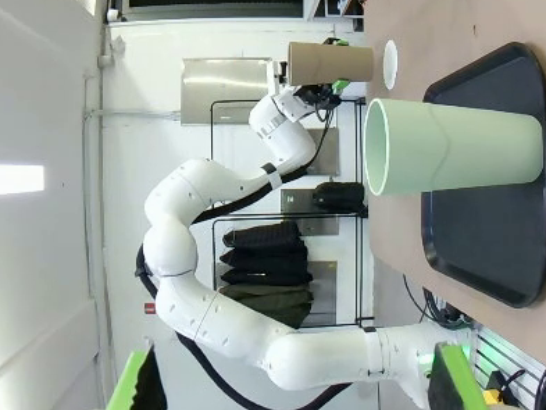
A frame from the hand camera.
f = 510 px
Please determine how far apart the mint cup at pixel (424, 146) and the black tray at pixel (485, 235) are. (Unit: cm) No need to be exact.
Somewhere around 21cm.
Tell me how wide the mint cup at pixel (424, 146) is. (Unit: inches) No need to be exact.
That'd be about 3in.
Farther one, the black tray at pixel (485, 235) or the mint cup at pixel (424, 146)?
The black tray is more distant.
